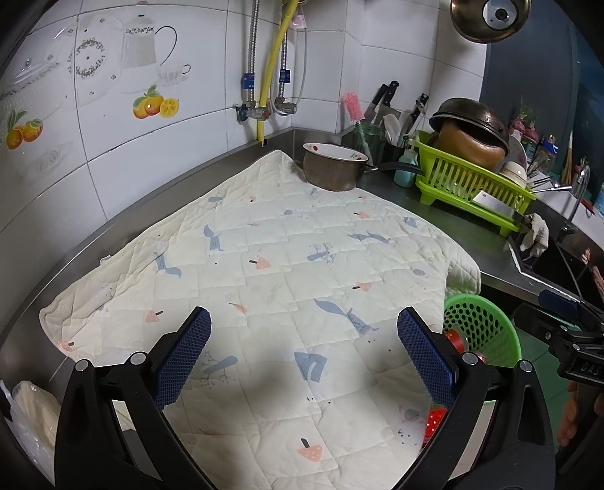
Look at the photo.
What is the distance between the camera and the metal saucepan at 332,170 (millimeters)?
576 millimeters
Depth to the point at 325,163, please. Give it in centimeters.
56.9 centimeters
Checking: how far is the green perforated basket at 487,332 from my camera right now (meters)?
0.426 meters
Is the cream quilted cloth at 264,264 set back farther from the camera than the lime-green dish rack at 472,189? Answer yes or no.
no
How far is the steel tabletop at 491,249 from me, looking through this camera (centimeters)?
48.9 centimeters
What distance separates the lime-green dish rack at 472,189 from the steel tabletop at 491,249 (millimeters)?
178 millimeters
